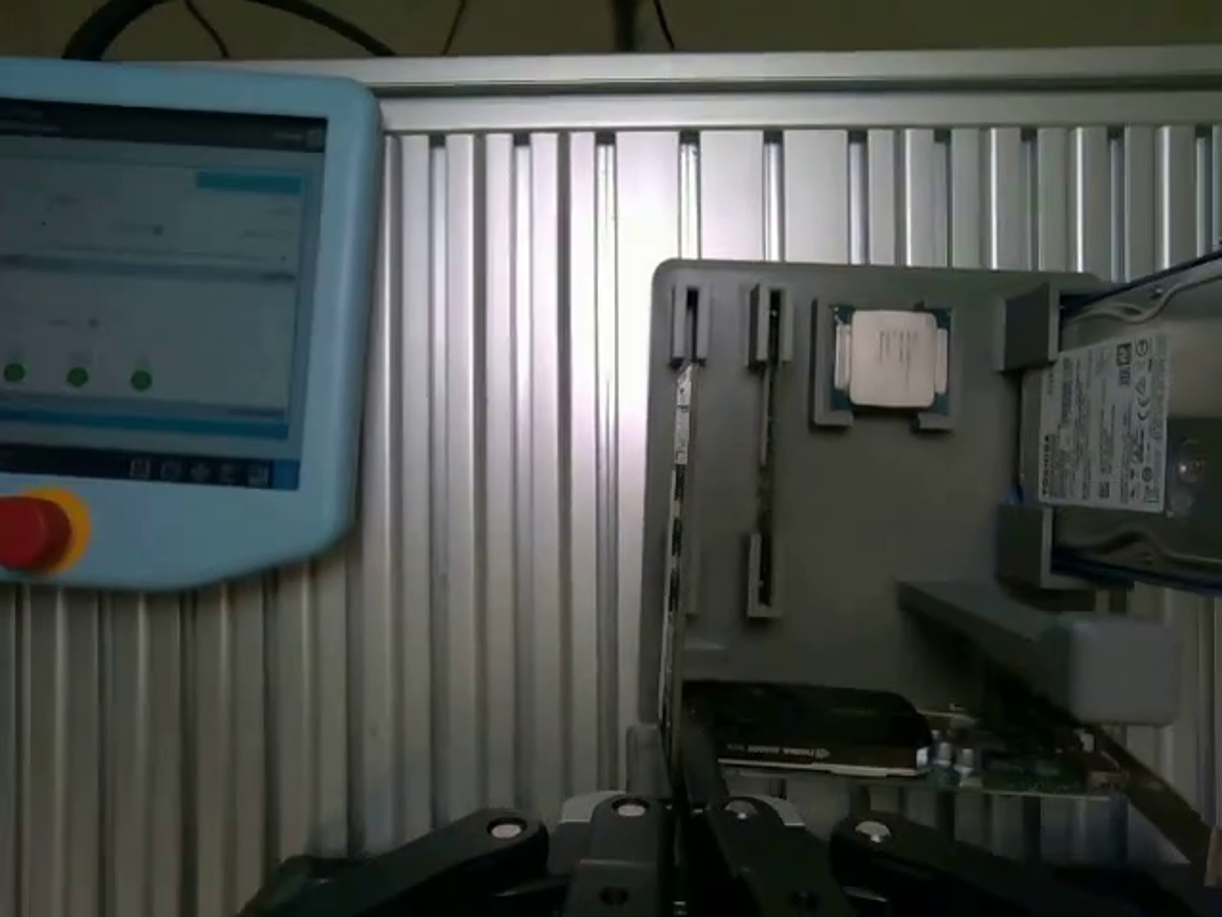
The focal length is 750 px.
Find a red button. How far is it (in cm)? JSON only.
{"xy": [35, 530], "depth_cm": 30.2}
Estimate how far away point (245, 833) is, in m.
0.355
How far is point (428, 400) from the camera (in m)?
0.357
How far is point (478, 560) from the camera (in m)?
0.357
